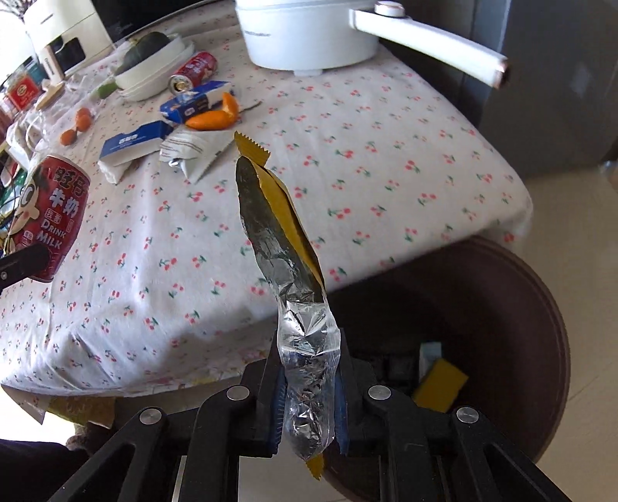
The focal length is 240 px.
- camera depth of pixel (359, 271): 8.1 inches
- depth of pixel (75, 346): 8.2 inches
- pixel (527, 134) z-depth: 15.8 inches
